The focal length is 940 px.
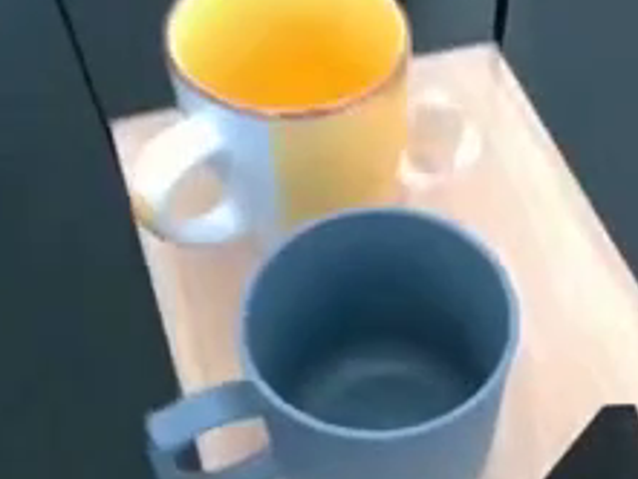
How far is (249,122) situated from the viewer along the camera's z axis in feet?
1.077

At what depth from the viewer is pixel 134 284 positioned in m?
0.466

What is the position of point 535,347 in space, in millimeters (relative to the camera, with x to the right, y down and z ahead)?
(90, 45, 376)

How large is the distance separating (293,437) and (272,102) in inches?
5.58

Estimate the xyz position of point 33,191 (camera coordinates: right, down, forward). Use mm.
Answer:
(-134, -22, 503)

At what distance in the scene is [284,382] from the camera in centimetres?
34.1

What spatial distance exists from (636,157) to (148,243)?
0.259m

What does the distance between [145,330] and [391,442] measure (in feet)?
0.700

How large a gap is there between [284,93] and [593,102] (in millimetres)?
229

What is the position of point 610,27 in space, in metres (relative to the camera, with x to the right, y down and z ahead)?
(0.181, -0.133, 0.559)

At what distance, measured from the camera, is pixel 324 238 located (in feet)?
1.018

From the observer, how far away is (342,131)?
335 mm

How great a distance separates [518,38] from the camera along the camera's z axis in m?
0.555

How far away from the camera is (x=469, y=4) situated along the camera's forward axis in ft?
1.886

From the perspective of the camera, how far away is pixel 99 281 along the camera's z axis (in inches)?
18.46

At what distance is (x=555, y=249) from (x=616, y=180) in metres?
0.106

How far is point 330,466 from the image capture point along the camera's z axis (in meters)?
0.281
